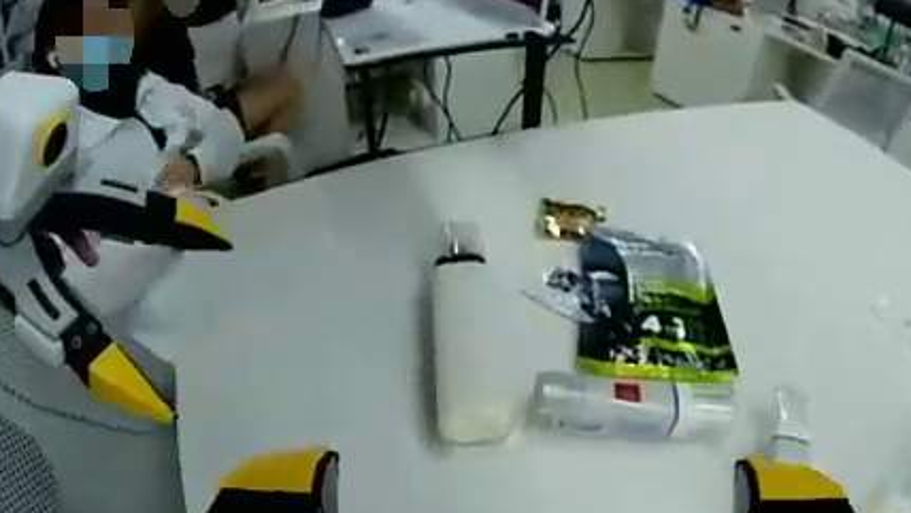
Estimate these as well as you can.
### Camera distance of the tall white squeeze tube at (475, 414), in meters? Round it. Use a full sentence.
The tall white squeeze tube at (475, 414) has a depth from the camera of 0.22 m.

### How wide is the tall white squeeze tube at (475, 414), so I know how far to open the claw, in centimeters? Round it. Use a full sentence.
Width-wise, the tall white squeeze tube at (475, 414) comes in at 4 cm.

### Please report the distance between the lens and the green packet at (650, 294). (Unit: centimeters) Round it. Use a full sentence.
The estimated depth of the green packet at (650, 294) from the camera is 34 cm.

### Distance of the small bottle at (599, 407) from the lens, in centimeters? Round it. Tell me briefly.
The small bottle at (599, 407) sits 24 cm from the camera.

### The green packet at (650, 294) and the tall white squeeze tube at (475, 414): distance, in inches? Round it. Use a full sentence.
The distance separating the green packet at (650, 294) and the tall white squeeze tube at (475, 414) is roughly 7 in.

